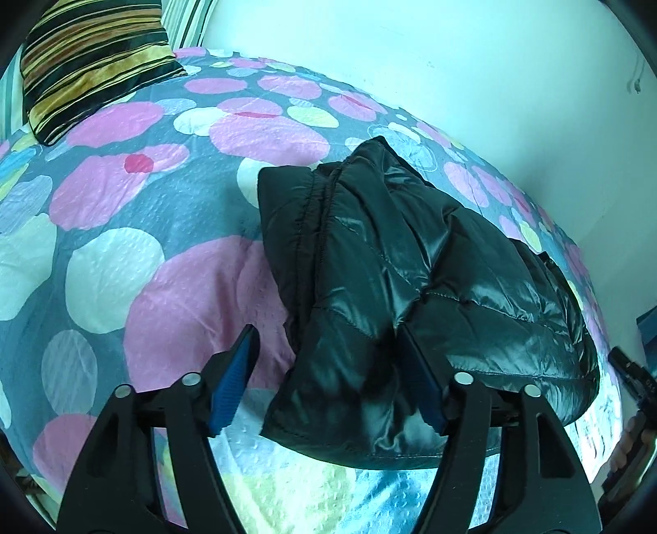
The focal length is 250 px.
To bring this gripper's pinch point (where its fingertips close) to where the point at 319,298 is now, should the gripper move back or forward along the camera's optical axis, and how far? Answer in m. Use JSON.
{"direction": "back", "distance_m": 0.022}

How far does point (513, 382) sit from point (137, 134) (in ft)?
1.439

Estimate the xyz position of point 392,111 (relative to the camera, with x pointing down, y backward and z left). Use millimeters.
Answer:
(-433, -606, -180)

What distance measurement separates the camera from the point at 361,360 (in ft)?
0.322

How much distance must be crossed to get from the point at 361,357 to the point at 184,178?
215mm

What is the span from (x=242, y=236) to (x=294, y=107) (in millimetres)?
348

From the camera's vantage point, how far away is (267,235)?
0.148 metres

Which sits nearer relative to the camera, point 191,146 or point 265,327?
point 265,327

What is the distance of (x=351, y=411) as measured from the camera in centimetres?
8.8

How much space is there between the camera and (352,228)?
0.131 m

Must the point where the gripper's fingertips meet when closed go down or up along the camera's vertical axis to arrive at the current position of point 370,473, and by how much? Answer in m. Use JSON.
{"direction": "down", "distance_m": 0.087}

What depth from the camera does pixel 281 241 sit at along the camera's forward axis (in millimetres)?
139

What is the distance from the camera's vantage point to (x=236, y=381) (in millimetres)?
83

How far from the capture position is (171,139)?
23.3 centimetres

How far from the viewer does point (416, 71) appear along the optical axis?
58.0 centimetres

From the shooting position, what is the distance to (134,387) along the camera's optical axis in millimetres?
93

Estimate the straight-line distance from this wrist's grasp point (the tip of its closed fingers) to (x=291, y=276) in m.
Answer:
0.035

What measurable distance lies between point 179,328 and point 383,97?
0.835 m

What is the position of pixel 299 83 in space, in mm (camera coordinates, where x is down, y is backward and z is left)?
(-444, -502, 73)

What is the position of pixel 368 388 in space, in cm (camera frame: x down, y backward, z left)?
(5.0, -9.3, -1.6)

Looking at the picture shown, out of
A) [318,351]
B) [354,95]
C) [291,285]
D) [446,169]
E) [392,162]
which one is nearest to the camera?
[318,351]

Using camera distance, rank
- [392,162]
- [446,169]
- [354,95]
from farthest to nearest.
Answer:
[354,95] → [446,169] → [392,162]

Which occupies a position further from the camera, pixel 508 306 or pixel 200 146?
pixel 200 146

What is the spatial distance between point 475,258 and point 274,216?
134 mm

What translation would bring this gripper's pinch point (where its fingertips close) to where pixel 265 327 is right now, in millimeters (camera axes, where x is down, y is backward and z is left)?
(4, -20, 39)

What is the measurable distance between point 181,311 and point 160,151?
0.200 meters

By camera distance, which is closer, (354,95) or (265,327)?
(265,327)
